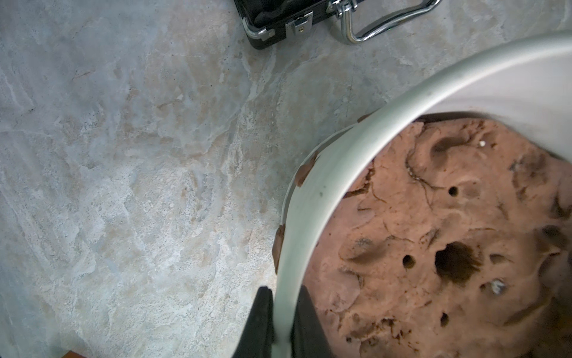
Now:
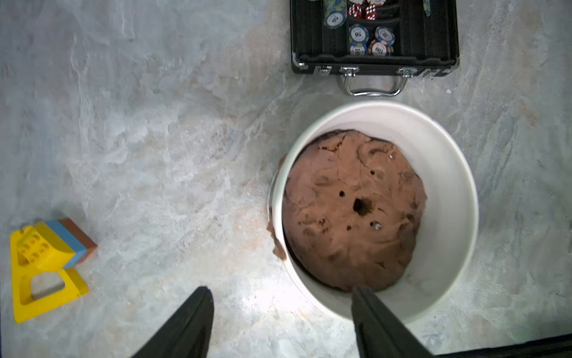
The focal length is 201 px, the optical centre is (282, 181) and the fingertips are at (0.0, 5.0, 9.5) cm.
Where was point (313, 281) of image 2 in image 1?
out of view
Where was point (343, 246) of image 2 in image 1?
[443, 351]
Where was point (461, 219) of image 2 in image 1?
out of view
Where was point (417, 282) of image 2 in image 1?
out of view
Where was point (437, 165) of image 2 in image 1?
out of view
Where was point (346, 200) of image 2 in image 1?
[419, 270]
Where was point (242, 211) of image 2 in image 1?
[257, 275]
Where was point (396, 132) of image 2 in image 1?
[485, 93]
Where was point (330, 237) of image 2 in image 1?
[413, 347]
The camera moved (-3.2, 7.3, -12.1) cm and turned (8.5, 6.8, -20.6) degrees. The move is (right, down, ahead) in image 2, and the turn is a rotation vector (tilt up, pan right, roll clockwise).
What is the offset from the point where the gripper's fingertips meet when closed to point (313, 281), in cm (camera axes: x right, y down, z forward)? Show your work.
In image 1: out of view, so can't triangulate
Estimated depth ≈ 22.3 cm
Right of the camera ≈ 3.4 cm
Down from the camera ≈ 10.4 cm
Offset = (right, down, depth) - fingertips = (3.4, 10.4, 22.3) - (0.0, 5.0, 9.5) = (3.4, 5.4, 12.8) cm
Between the fingers? no
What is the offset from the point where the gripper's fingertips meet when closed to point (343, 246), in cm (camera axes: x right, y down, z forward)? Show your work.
In image 1: (443, 351)
Lens distortion: small
With the camera's turn undone = (443, 351) rotated by (-8.5, -6.8, 20.6) degrees = (351, 443)
Parallax in y = 443 - 246 = 197 px
Pixels from centre = 443 - 181 = 262 px
Depth = (focal length × move down - pixels from centre × move ahead) / parallax = (201 × 7.3 - 262 × (-12.1)) / 197 = (1467.3 - (-3170.2)) / 197 = 4637.5 / 197 = 23.5 cm
Right of the camera ≈ 7.1 cm
Down from the camera ≈ 7.2 cm
Offset = (right, down, depth) - fingertips = (7.1, 7.2, 23.5) - (0.0, 5.0, 9.5) = (7.1, 2.2, 14.0) cm
Between the fingers? no
